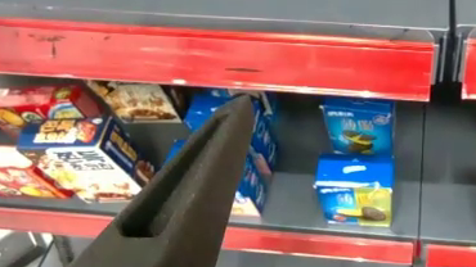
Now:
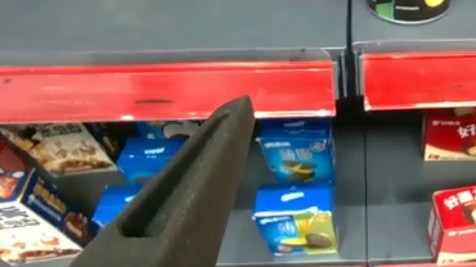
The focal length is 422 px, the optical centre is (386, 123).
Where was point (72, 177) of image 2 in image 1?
[141, 126]
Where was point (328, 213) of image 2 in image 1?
[389, 190]
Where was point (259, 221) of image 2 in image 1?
[319, 190]
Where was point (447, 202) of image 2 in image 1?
out of view
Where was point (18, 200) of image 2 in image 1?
[97, 146]
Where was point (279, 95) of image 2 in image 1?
[374, 75]
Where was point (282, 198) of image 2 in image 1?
[344, 169]
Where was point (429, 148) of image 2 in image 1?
out of view
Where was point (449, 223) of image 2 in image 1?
out of view
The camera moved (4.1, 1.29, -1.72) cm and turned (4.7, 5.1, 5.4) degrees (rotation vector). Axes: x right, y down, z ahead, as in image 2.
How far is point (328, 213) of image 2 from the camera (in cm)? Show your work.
In image 1: (389, 190)
Lens distortion: small
Without the rotation = (389, 190) rotated by (-4.7, -5.1, -5.4) degrees = (359, 227)
Parallax in x = 359 - 328 = 31 px
Pixels from centre = 359 - 386 = -27 px
Depth = (focal length * move right - pixels from centre * move ahead) / parallax = (422 * 4.1 - (-27) * (-1.72)) / 31 = (1730.2 - 46.44) / 31 = 1683.76 / 31 = 54.3 cm
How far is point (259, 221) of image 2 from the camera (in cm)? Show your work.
In image 1: (319, 190)
Lens distortion: small
Without the rotation = (319, 190) rotated by (-4.7, -5.1, -5.4) degrees = (287, 236)
Parallax in x = 287 - 259 = 28 px
Pixels from centre = 287 - 386 = -99 px
Depth = (focal length * move right - pixels from centre * move ahead) / parallax = (422 * 4.1 - (-99) * (-1.72)) / 28 = (1730.2 - 170.28) / 28 = 1559.92 / 28 = 55.7 cm
